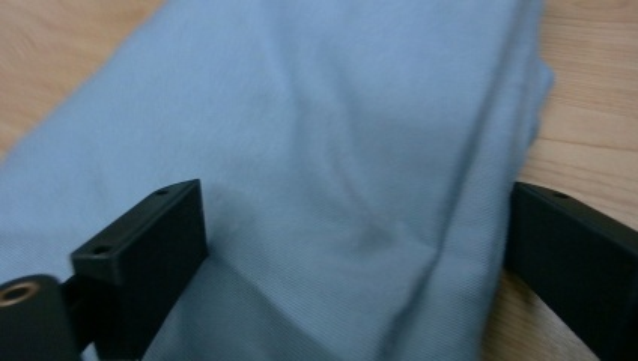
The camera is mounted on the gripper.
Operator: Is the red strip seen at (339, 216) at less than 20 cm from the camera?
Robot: Not in the image
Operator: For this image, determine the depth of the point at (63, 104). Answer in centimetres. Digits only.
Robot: 12.3
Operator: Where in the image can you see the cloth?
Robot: (316, 151)
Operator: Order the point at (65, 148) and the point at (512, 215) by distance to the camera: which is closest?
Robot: point at (512, 215)
